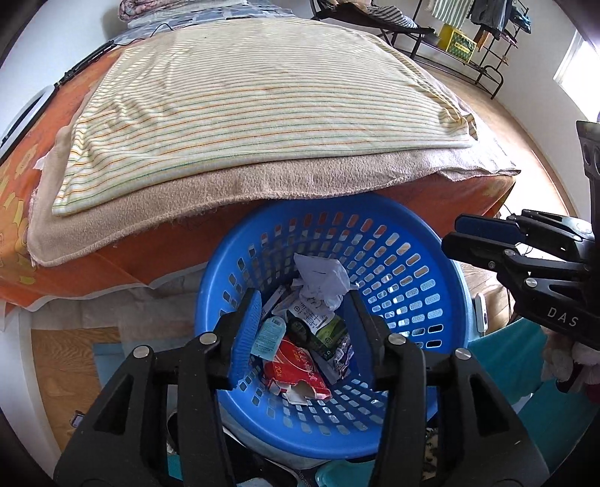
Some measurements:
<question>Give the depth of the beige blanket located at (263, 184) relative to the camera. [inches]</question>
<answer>Estimated at 5.6 in.</answer>
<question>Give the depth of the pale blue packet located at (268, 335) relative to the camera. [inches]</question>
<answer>Estimated at 12.1 in.</answer>
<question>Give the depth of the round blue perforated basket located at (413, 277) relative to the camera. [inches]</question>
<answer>Estimated at 10.0 in.</answer>
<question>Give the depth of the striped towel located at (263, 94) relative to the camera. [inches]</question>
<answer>Estimated at 7.4 in.</answer>
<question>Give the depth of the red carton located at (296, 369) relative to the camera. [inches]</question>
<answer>Estimated at 10.5 in.</answer>
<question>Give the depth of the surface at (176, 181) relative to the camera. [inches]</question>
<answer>Estimated at 5.2 in.</answer>
